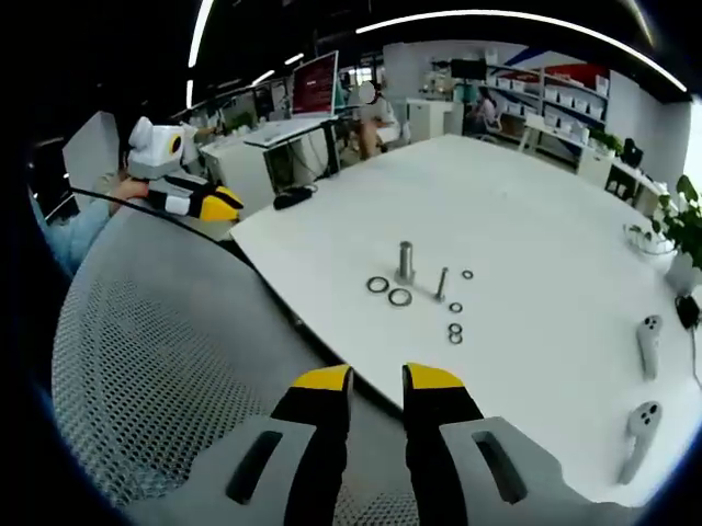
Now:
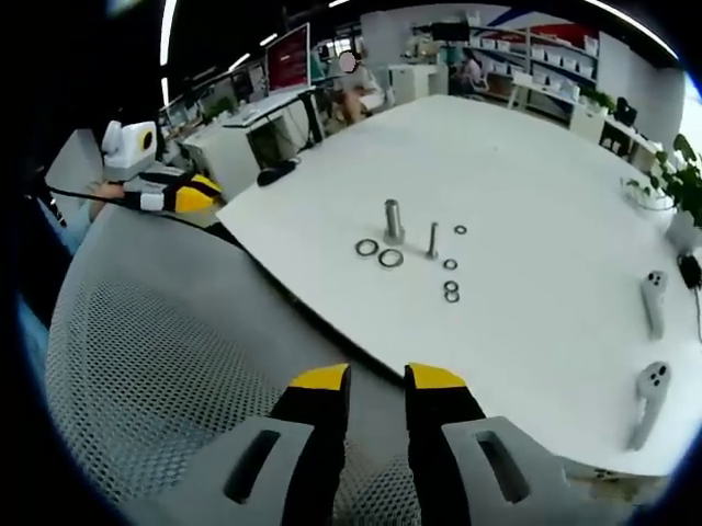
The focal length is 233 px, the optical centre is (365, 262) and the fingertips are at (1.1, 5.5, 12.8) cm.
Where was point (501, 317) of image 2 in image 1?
[501, 360]
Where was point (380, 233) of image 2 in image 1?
[391, 273]
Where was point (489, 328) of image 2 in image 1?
[489, 369]
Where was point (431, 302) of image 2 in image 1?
[436, 343]
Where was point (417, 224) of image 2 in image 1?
[426, 266]
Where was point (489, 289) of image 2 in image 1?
[491, 333]
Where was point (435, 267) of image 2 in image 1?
[441, 309]
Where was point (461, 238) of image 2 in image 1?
[467, 282]
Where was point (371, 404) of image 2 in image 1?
[370, 434]
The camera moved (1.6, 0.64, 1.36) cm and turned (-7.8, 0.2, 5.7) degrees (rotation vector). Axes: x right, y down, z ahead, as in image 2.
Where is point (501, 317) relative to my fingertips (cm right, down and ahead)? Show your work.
Same point in image 1: (501, 360)
Lens distortion: too large to triangulate
Depth by eye: about 23.9 cm
Right of the camera: about 16.3 cm
Down from the camera: about 6.5 cm
From the fingertips = (right, down, depth) - fingertips = (16.3, 6.5, 23.9) - (1.1, 5.5, 12.8) = (15.2, 1.0, 11.1) cm
Would closing now pinch that exact spot? no
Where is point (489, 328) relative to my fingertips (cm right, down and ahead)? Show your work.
Same point in image 1: (489, 369)
Lens distortion: too large to triangulate
Depth by eye: about 23.5 cm
Right of the camera: about 14.4 cm
Down from the camera: about 7.6 cm
From the fingertips = (right, down, depth) - fingertips = (14.4, 7.6, 23.5) - (1.1, 5.5, 12.8) = (13.3, 2.1, 10.7) cm
Would closing now pinch that exact spot? no
